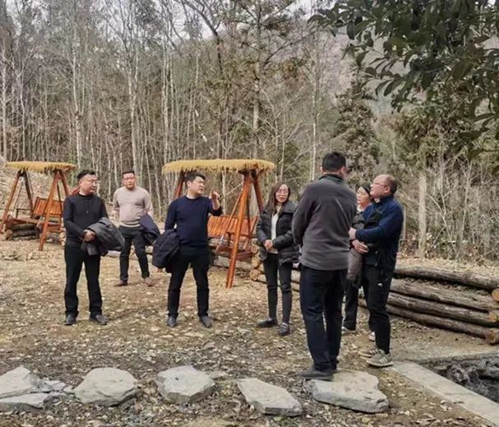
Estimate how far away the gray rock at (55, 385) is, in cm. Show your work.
Endpoints: (41, 385), (66, 385)
Physical size ≈ 19.9 cm
Size in pixels = 66 − 41 = 25 px
Focal length ≈ 500 px
Depth = focal length × physical size / size in pixels = 500 × 19.9 / 25 = 398.0 cm
